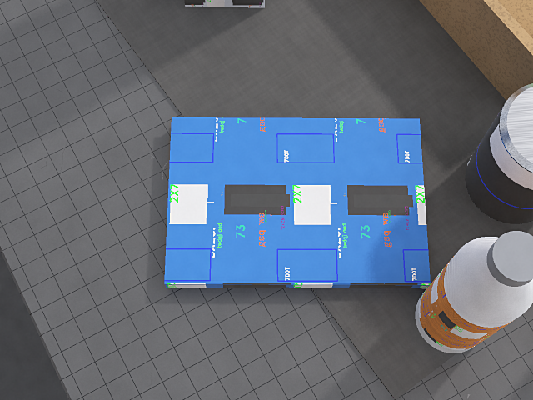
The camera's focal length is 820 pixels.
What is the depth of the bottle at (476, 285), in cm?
51.8
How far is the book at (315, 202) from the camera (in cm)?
64.8
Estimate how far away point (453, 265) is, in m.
0.521
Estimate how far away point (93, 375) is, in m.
0.623
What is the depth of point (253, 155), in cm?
66.7
